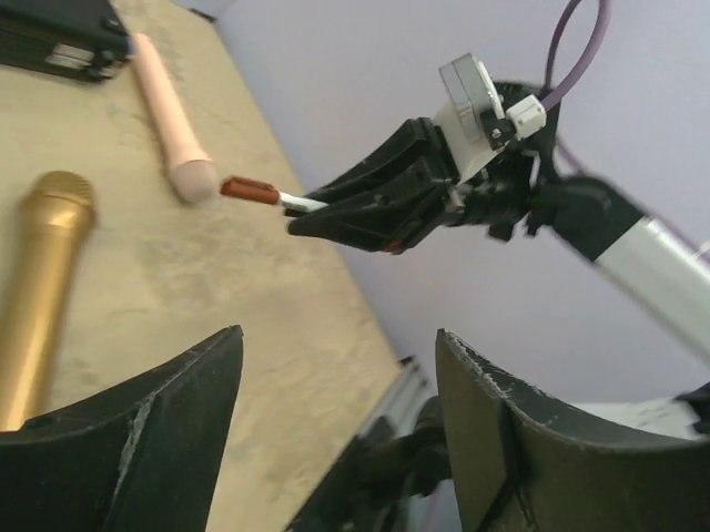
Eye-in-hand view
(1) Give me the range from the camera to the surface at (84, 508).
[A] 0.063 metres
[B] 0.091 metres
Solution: A
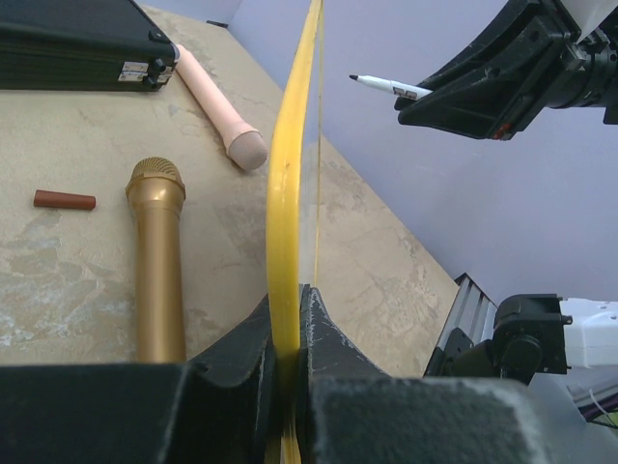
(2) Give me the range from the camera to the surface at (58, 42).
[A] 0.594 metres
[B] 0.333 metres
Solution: B
